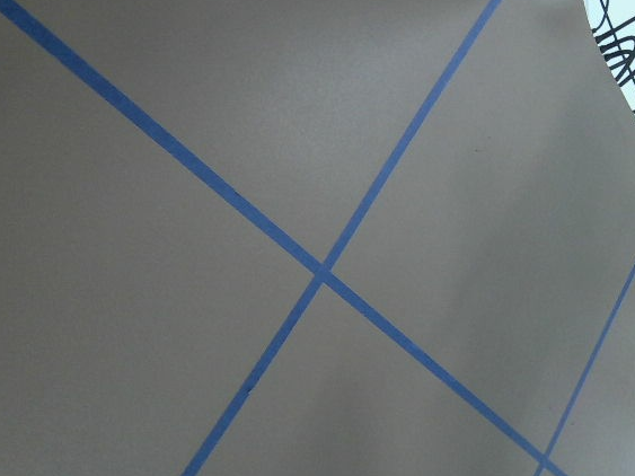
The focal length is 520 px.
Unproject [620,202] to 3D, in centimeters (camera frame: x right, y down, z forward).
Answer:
(36.4, -4.3, 62.8)

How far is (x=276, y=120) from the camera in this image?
1.223ft

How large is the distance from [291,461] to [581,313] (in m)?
0.391

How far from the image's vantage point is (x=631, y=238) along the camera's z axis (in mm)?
650

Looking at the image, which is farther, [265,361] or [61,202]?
[265,361]

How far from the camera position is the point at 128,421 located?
1.121 feet

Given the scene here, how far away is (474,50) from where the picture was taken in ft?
1.536

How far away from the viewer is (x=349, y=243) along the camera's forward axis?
42.0cm

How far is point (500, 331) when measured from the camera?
1.757ft

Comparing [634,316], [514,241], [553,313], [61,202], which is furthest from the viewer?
[634,316]

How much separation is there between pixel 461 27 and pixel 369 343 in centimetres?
28.6

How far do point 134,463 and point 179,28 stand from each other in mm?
284

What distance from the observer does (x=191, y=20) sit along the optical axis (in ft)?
1.090

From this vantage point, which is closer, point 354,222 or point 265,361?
point 265,361

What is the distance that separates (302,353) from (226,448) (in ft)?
0.287

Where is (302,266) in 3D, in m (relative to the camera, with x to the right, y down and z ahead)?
(-0.011, 0.022, 0.399)

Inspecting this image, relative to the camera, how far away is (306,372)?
16.26 inches

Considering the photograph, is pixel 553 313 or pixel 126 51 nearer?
pixel 126 51

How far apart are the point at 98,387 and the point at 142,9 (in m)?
0.235

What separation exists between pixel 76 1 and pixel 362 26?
0.205m

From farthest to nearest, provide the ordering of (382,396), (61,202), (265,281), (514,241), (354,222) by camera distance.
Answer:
(514,241)
(382,396)
(354,222)
(265,281)
(61,202)

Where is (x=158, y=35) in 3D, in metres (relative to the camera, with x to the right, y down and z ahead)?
(-0.099, -0.126, 0.323)

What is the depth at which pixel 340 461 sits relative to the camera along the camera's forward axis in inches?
17.42
